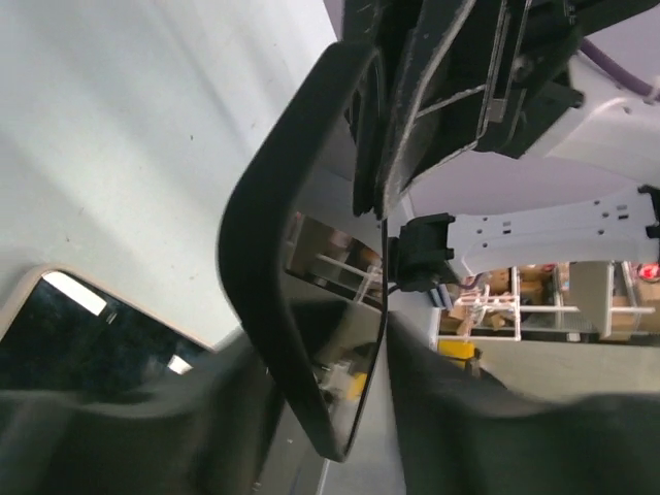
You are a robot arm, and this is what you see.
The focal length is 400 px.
From this vantage point, how far off is the spot at pixel x=164, y=72?
0.291 meters

What is the true 3D distance from the spot at pixel x=182, y=221 to the spot at pixel x=117, y=372?
0.243 meters

How much distance separates the camera from the spot at pixel x=122, y=40?
0.261 meters

Identify the one closer to the camera: the spot at pixel x=182, y=221 or the spot at pixel x=72, y=242.
the spot at pixel x=72, y=242

